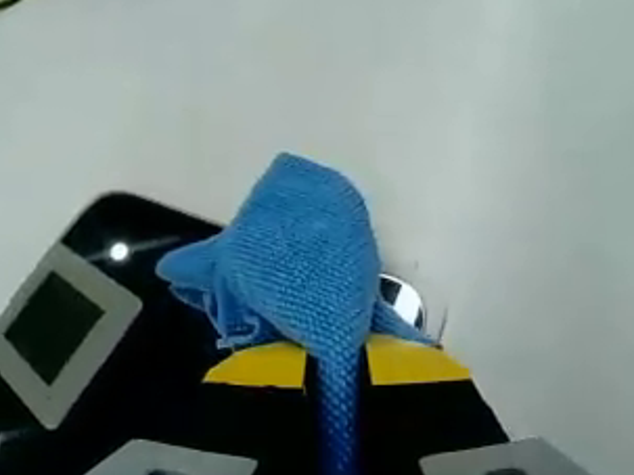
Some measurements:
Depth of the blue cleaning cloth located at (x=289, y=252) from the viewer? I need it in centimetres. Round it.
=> 12
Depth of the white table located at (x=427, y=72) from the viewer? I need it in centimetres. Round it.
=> 22
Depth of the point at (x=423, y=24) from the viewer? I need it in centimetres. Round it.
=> 25
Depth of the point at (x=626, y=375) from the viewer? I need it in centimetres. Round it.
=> 11
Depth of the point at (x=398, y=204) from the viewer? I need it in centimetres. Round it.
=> 17
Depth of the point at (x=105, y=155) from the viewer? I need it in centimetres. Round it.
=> 22
